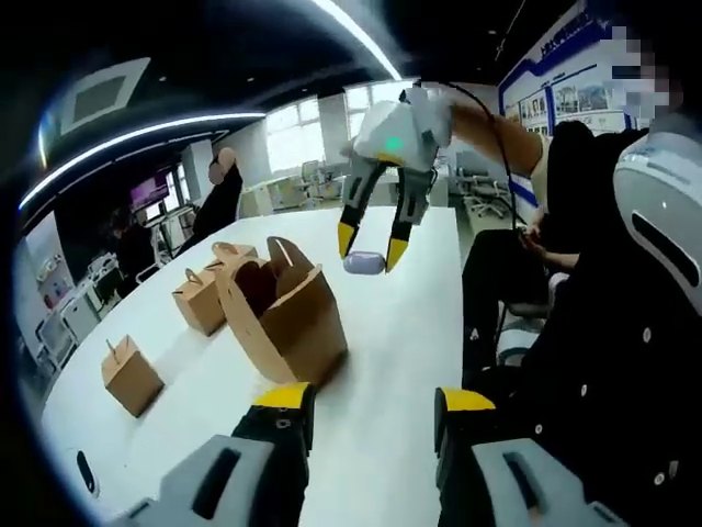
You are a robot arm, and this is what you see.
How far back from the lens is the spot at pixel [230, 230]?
Roughly 39.8 inches.
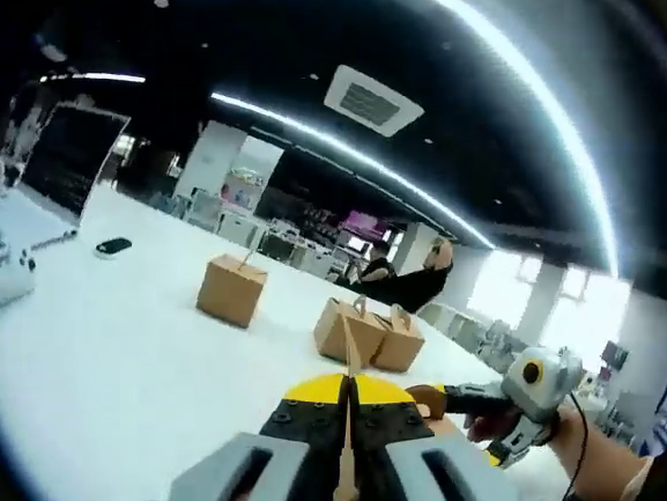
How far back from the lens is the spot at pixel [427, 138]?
Roughly 97.2 inches.
